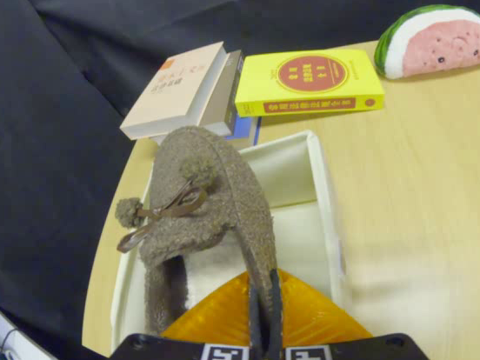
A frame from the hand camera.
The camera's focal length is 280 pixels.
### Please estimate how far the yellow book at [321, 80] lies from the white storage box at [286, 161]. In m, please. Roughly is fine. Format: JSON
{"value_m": 0.28}

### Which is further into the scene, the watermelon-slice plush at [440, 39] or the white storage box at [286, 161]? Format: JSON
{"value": "watermelon-slice plush"}

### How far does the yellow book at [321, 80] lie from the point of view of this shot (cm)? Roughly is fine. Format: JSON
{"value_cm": 50}

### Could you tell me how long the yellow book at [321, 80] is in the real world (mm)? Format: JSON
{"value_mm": 264}

